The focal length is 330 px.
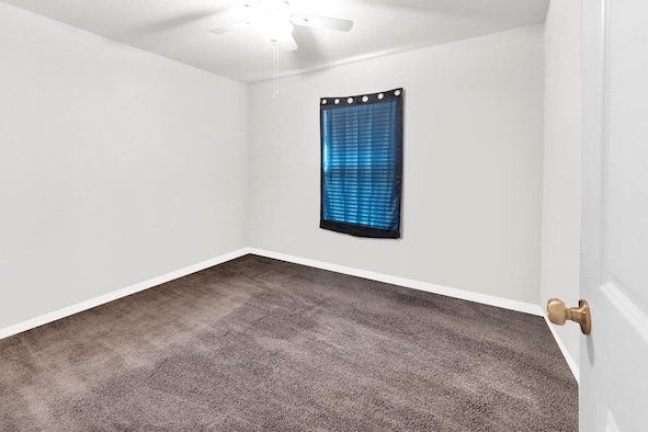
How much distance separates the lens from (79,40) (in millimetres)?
2746

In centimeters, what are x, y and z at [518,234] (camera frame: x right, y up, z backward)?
(167, -16, -291)

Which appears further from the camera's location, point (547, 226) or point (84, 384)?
point (547, 226)

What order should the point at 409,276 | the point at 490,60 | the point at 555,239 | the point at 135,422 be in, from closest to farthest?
the point at 135,422
the point at 555,239
the point at 490,60
the point at 409,276

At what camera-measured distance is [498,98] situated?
291 centimetres

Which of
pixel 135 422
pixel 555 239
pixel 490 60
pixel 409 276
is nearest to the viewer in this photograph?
pixel 135 422

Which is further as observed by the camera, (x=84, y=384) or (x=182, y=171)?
(x=182, y=171)

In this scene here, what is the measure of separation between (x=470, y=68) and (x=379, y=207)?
1.54 m

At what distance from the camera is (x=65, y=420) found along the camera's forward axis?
1595mm

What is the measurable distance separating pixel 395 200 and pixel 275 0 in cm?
209

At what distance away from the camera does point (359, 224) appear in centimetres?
375

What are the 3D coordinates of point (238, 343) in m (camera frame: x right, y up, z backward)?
(-0.61, -0.91, -2.34)

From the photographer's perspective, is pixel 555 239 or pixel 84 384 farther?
pixel 555 239

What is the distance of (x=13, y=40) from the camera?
7.79 ft

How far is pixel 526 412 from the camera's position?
1.69 m

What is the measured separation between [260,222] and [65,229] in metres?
2.28

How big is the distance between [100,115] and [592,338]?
3579mm

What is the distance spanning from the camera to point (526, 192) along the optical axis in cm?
285

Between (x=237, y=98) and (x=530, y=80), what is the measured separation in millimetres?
3301

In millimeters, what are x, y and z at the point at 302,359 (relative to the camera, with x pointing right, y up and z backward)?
(-146, -934, -2165)

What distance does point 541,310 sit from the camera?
9.21ft

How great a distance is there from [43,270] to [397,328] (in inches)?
113

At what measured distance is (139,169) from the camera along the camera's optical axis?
3292 mm
